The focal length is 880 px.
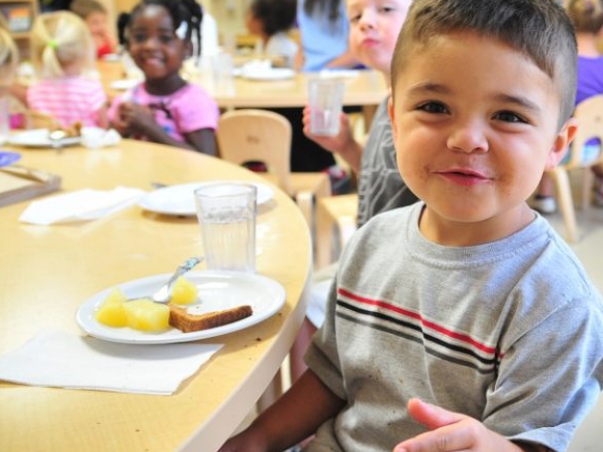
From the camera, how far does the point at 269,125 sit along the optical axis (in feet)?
9.14

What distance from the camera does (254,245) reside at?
1295mm

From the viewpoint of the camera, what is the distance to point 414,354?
1.05m

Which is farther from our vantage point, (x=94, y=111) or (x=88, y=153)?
(x=94, y=111)

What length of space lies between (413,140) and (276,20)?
4415 millimetres

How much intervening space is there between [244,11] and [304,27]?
4.77m

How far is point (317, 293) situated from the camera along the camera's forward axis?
1824 millimetres

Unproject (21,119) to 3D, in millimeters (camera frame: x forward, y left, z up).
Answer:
(3812, 1202, 457)

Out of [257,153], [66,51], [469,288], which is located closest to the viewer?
[469,288]

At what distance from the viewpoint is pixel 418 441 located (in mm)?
776

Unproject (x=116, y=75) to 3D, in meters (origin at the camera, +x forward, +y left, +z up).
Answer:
(4.56, 0.95, 0.78)

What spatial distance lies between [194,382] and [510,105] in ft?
1.48

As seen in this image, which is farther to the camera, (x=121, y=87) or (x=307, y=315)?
(x=121, y=87)

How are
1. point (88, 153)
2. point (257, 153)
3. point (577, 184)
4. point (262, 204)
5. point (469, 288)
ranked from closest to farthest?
point (469, 288) < point (262, 204) < point (88, 153) < point (257, 153) < point (577, 184)

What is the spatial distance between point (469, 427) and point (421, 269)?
0.94 feet

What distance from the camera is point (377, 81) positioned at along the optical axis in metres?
3.69

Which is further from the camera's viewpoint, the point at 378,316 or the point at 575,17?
the point at 575,17

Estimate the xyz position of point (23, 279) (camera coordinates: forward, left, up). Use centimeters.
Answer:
(127, 40, -8)

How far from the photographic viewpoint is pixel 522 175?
98 cm

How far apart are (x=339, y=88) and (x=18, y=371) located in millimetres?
1246

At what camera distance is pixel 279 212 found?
5.28 feet

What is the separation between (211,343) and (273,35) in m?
4.45

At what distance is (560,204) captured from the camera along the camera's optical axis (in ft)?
13.4
